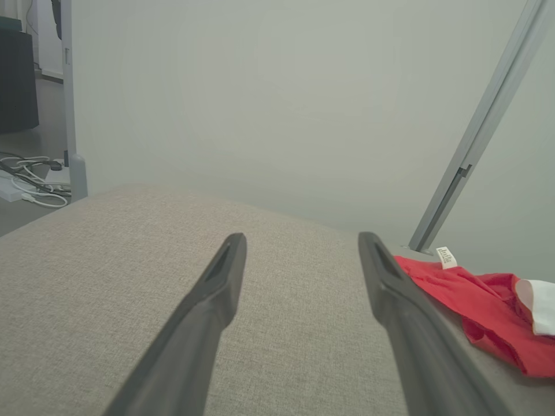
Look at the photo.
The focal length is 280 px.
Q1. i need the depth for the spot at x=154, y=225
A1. Approx. 14.8 inches

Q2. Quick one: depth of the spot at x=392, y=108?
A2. Approx. 25.8 inches

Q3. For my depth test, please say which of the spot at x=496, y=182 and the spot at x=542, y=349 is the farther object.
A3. The spot at x=496, y=182

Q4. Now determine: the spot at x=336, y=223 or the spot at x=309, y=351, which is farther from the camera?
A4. The spot at x=336, y=223

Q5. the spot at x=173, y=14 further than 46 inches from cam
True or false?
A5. False

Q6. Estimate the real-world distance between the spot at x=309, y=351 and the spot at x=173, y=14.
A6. Approx. 29.1 inches

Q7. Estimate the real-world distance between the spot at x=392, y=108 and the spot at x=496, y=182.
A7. Approx. 13.5 inches

